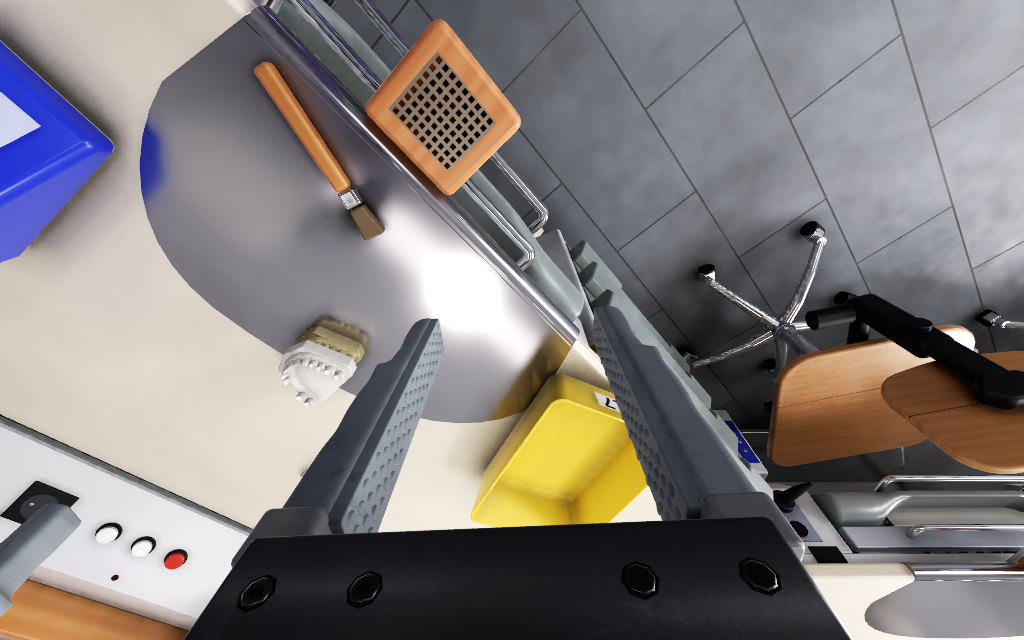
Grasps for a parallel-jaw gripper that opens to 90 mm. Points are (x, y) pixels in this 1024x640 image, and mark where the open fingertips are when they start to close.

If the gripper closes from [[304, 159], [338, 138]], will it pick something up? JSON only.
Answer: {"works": true}

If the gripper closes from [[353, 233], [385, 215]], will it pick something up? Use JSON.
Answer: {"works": false, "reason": "off_balance"}

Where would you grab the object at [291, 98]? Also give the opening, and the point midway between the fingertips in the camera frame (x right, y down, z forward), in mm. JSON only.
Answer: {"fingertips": [[308, 166], [344, 148]], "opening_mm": 36, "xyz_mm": [-156, -137, 323]}

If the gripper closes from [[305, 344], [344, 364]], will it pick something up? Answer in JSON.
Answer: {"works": false, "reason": "too_narrow"}

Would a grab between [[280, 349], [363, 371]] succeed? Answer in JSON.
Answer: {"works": true}

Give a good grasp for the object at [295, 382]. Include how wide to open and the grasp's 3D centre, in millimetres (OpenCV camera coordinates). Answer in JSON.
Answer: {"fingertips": [[280, 340], [355, 380]], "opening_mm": 84, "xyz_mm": [-203, 43, 405]}

